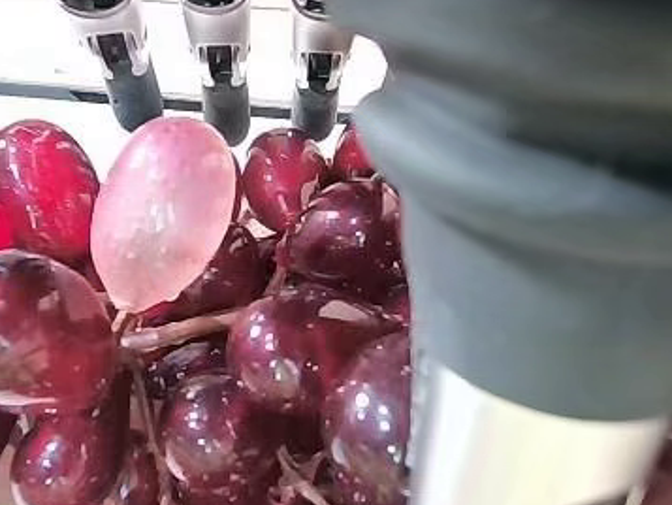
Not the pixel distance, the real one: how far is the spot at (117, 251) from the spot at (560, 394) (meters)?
Somewhere around 0.081 meters.
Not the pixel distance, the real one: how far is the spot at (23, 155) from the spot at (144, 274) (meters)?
Somewhere around 0.037 meters.
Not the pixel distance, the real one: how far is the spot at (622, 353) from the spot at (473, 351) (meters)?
Somewhere around 0.012 meters.
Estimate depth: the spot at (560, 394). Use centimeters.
Somewhere near 5.6 centimeters.
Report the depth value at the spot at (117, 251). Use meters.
Close to 0.107 meters.
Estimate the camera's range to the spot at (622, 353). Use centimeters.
Depth: 5.4 centimeters.
